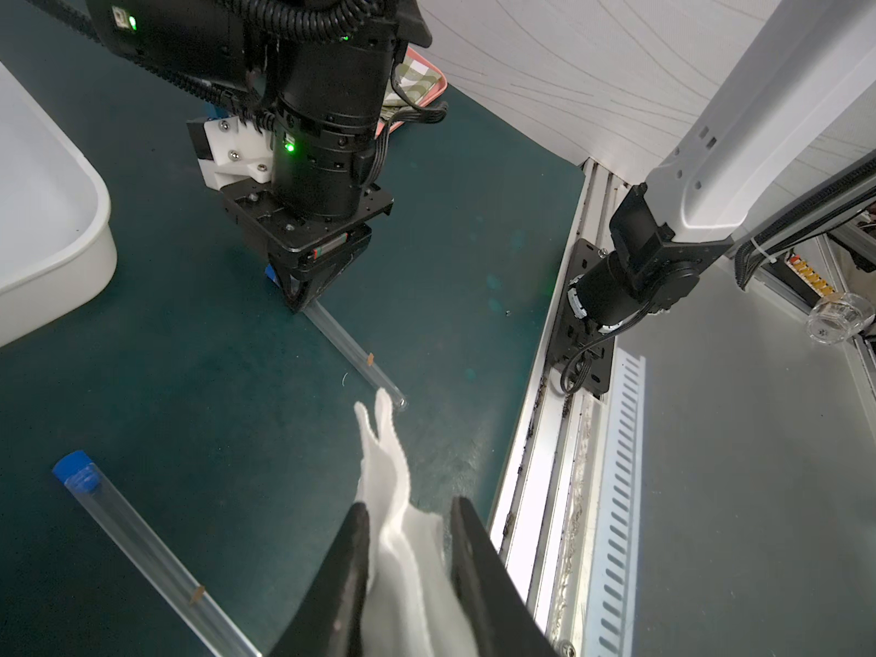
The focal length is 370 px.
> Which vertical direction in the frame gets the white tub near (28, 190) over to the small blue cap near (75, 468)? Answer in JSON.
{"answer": "down"}
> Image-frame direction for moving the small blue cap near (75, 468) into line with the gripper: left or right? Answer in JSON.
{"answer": "right"}
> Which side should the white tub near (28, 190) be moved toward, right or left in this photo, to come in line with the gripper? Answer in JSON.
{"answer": "right"}
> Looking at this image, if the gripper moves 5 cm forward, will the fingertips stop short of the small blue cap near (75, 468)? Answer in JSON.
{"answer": true}
